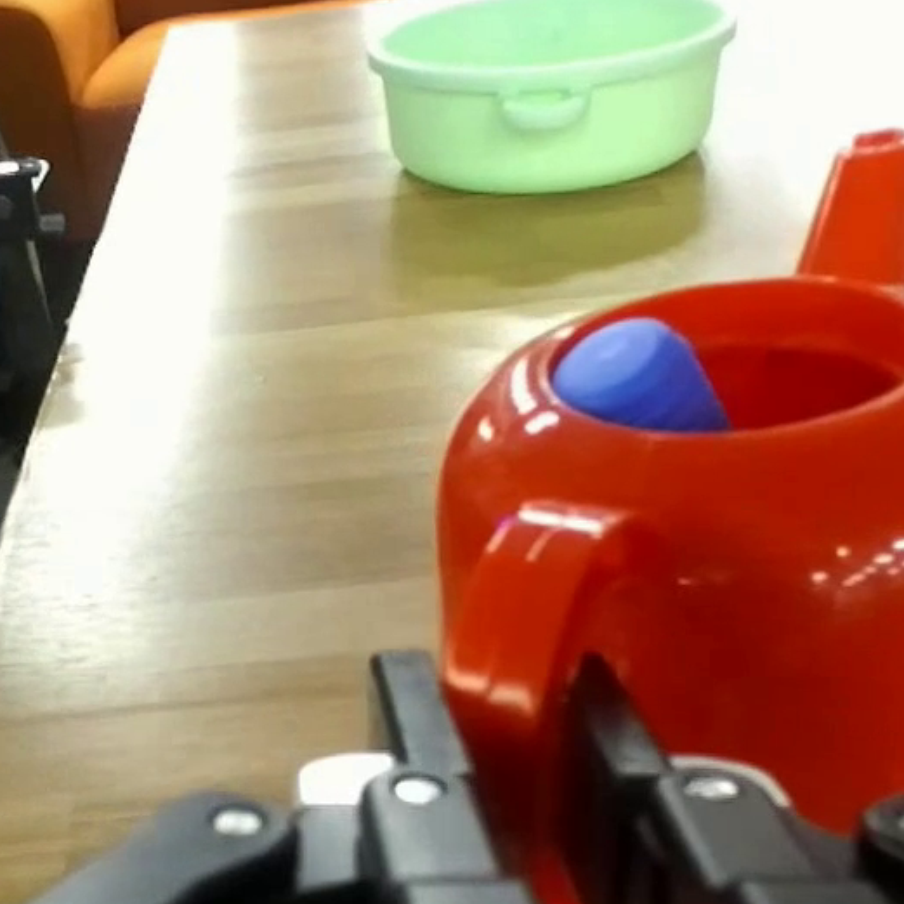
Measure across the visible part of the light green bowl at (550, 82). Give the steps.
Actual size ≈ 13.4 cm
Opposite edges: (386, 98), (715, 80)
Size in the image = √((715 − 386)² + (98 − 80)²) = 329 px
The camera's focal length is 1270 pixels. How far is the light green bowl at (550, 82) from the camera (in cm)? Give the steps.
Depth = focal length × actual size ÷ size in the image = 1270 × 13.4 ÷ 329 = 51.7 cm
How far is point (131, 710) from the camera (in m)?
0.283
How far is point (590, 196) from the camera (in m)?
0.523
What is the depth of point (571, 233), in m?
0.492
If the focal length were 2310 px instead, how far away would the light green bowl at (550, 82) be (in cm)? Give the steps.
Depth = focal length × actual size ÷ size in the image = 2310 × 13.4 ÷ 329 = 94.1 cm
